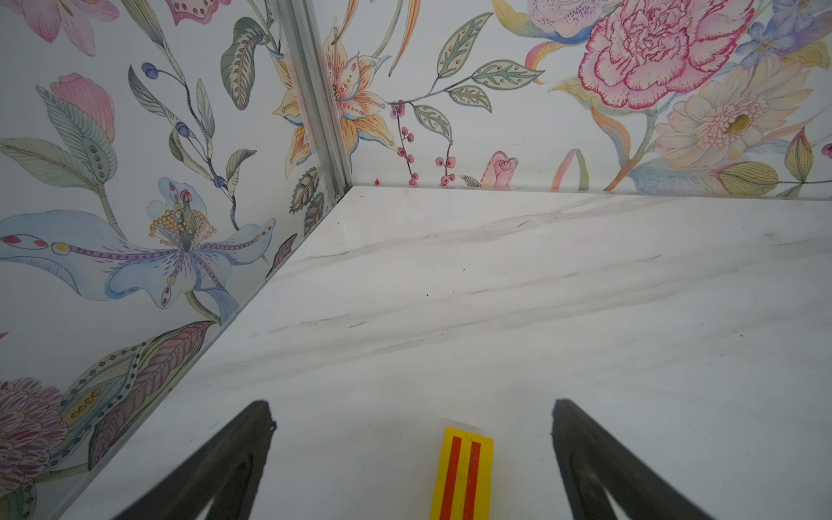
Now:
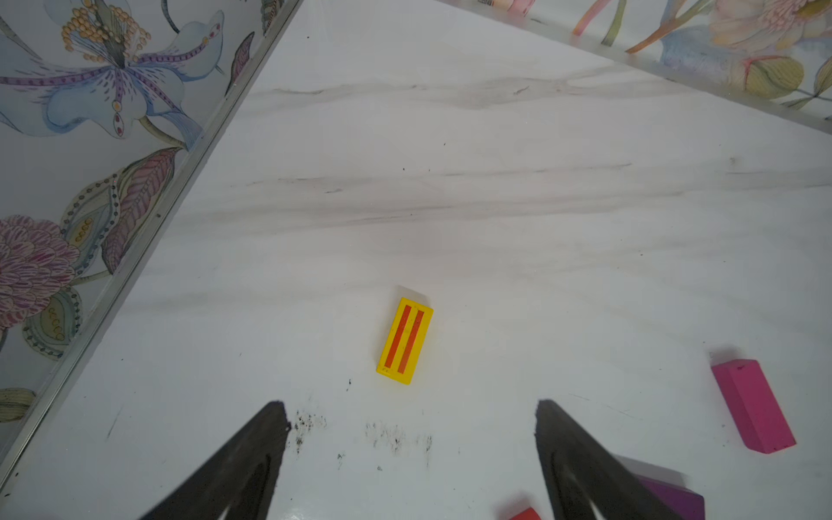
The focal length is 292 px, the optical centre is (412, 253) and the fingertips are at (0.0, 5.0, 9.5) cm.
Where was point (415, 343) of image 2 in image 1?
[478, 491]
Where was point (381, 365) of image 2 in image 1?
out of view
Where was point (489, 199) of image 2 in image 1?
[525, 307]
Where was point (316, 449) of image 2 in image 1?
out of view
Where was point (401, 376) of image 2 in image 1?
out of view
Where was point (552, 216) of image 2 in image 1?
[602, 312]
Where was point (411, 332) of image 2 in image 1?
[469, 477]
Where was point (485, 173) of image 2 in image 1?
[511, 285]
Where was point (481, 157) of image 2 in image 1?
[503, 274]
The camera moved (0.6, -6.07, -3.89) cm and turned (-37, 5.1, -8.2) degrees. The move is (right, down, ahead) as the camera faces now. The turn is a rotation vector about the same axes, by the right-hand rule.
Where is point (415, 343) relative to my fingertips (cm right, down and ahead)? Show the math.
In image 1: (478, 491)
Lens distortion: small
With the camera's turn undone = (478, 491) rotated by (37, -5.1, 8.2) degrees = (424, 267)
Disparity in y = 267 - 343 = -76 px
Pixels from centre = 267 - 253 = 14 px
Depth = (focal length · move down - pixels from centre · move ahead) / disparity = (292 · (-6.07) - 14 · (-3.89)) / (-76) = (-1772.44 - (-54.46)) / (-76) = -1717.98 / (-76) = 22.6 cm
Right of the camera ≈ 0.3 cm
Down from the camera ≈ 6.5 cm
Offset = (right, down, depth) - fingertips = (0.3, 6.5, 22.6) - (0.0, 5.0, 9.5) = (0.3, 1.5, 13.1) cm
Is that point where the fingertips would close? no
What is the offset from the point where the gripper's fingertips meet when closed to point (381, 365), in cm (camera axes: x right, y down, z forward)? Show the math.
In image 1: out of view, so can't triangulate
Estimated depth ≈ 22.5 cm
Right of the camera ≈ -2.4 cm
Down from the camera ≈ 8.1 cm
Offset = (right, down, depth) - fingertips = (-2.4, 8.1, 22.5) - (0.0, 5.0, 9.5) = (-2.4, 3.1, 13.0) cm
Is that point where the fingertips would close? no
